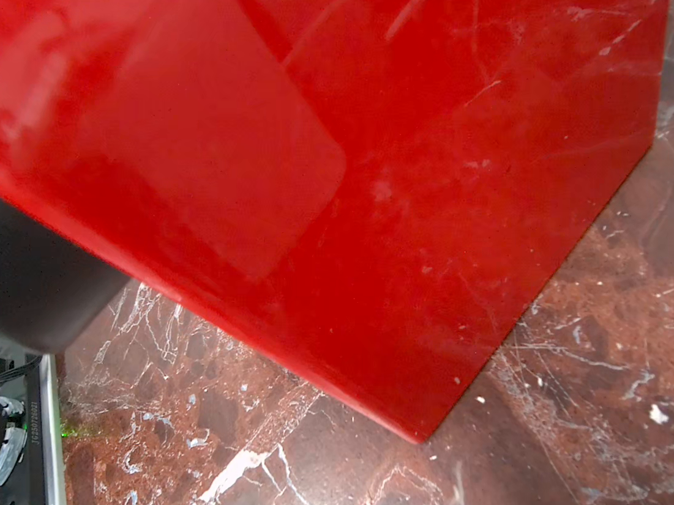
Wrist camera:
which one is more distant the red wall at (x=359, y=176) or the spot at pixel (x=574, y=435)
The spot at pixel (x=574, y=435) is deeper.
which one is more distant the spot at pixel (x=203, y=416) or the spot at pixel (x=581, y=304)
The spot at pixel (x=203, y=416) is deeper.
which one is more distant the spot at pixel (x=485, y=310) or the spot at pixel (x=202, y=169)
The spot at pixel (x=485, y=310) is deeper.
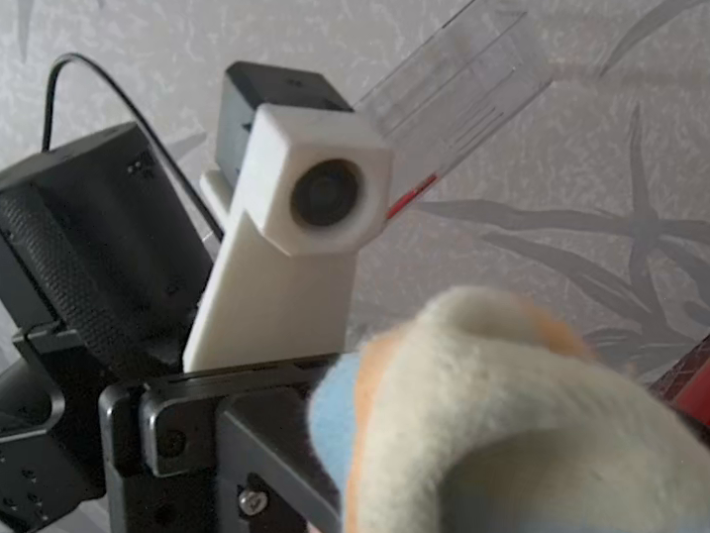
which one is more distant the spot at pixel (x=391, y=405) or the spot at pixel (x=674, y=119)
The spot at pixel (x=674, y=119) is deeper.
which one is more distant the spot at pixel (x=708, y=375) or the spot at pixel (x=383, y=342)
The spot at pixel (x=708, y=375) is deeper.
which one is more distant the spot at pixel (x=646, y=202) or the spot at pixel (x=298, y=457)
The spot at pixel (x=646, y=202) is deeper.
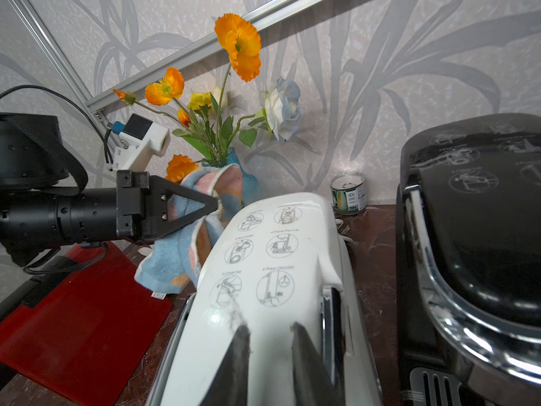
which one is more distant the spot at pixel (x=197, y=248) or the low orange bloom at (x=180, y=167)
The low orange bloom at (x=180, y=167) is deeper.
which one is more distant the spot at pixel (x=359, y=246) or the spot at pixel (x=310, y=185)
The spot at pixel (x=310, y=185) is deeper.
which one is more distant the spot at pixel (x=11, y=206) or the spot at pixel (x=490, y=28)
The spot at pixel (x=490, y=28) is deeper.
